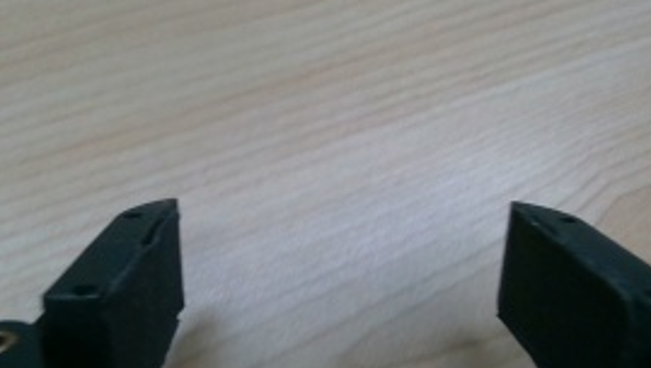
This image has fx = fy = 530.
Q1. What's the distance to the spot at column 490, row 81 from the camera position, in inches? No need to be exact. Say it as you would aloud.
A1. six inches

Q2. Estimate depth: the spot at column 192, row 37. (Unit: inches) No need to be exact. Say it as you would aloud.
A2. six inches

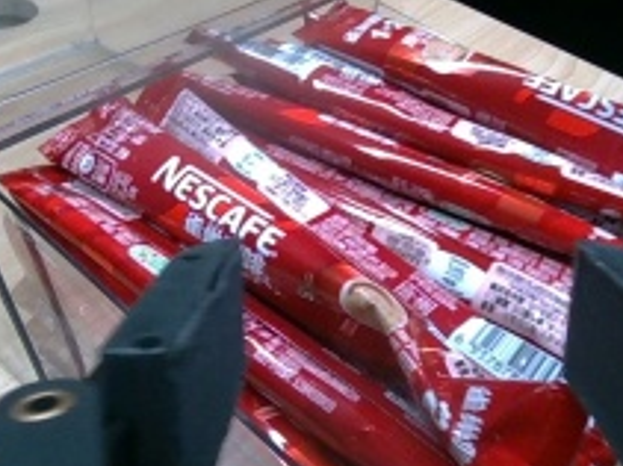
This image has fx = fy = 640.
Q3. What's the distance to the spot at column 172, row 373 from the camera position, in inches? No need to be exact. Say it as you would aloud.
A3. three inches

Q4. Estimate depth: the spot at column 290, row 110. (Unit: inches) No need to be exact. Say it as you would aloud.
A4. seven inches

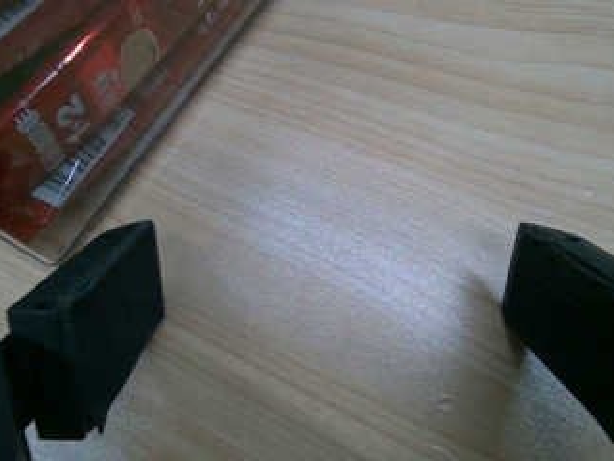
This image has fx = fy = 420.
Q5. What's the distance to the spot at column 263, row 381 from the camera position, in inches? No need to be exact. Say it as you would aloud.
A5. four inches

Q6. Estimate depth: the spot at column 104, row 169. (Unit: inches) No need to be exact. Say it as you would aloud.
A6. four inches

